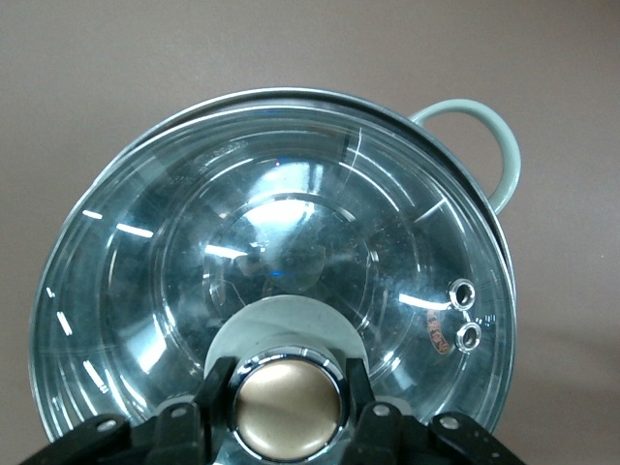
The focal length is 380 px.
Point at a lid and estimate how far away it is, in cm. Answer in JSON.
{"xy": [313, 194], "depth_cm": 19.5}
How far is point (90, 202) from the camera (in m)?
0.169
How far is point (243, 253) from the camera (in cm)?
19.9
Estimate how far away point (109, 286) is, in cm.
18.9
